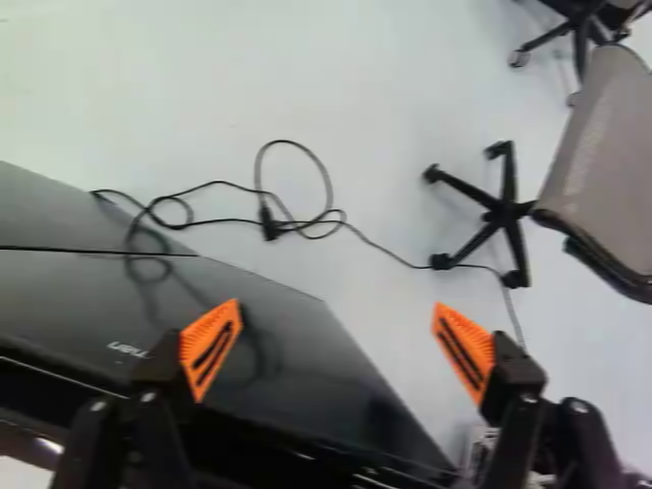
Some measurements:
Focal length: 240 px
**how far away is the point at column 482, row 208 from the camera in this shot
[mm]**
1099 mm

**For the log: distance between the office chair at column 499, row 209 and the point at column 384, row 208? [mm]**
443 mm

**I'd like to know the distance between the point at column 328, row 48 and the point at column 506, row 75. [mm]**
871 mm

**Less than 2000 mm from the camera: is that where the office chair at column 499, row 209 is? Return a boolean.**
true

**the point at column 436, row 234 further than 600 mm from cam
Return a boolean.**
true

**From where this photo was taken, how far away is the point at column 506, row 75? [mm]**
1144 mm

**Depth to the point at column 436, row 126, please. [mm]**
1063 mm

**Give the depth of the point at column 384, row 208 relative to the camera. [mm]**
1009 mm

